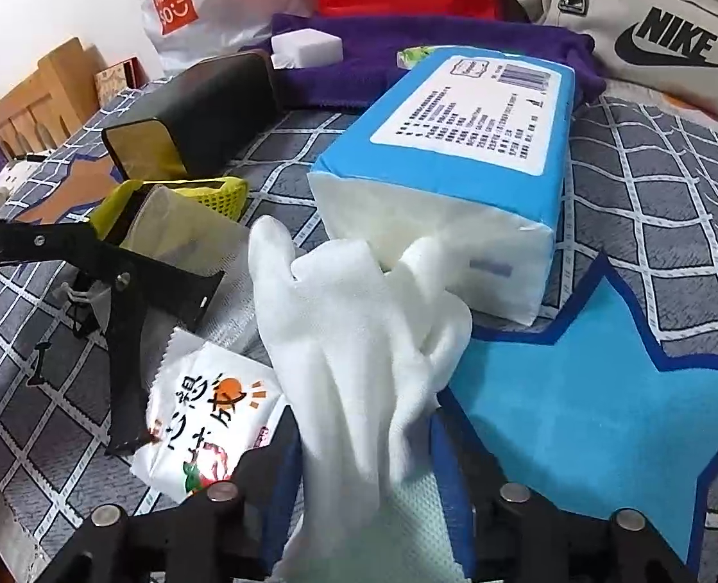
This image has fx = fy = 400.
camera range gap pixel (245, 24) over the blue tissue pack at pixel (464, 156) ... 11.1 inches
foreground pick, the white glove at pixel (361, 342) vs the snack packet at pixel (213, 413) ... the white glove
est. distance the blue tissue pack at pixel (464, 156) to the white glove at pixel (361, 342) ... 2.9 inches
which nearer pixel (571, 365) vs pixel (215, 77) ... pixel (571, 365)
